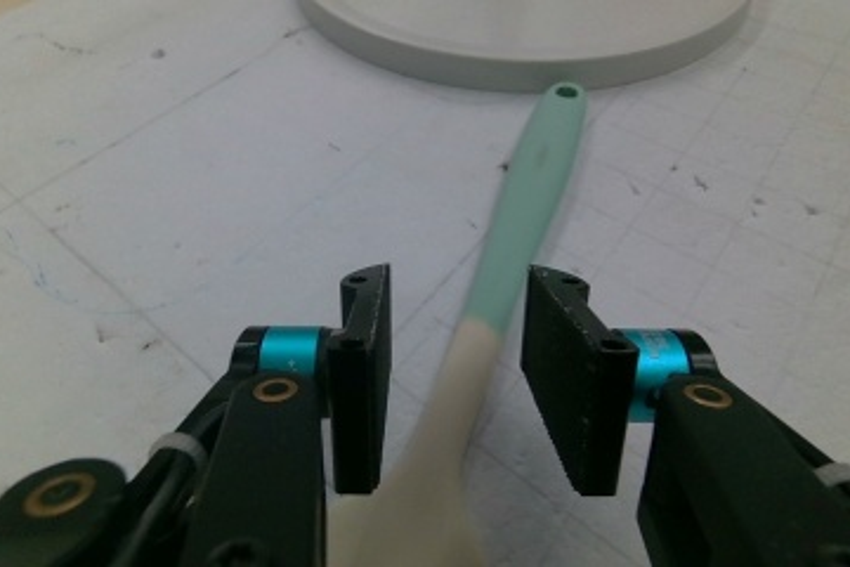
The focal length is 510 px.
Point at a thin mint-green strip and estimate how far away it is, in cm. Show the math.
Location: (539, 173)
Opposite edges: (502, 195), (552, 215)
Apparent size = sqrt((552 - 502)^2 + (215 - 195)^2) = 54 px
Physical size: about 1.5 cm
Depth = focal length * physical size / apparent size = 510 * 1.5 / 54 = 14.2 cm
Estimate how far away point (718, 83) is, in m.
0.19
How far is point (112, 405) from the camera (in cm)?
11.8
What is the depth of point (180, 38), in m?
0.22
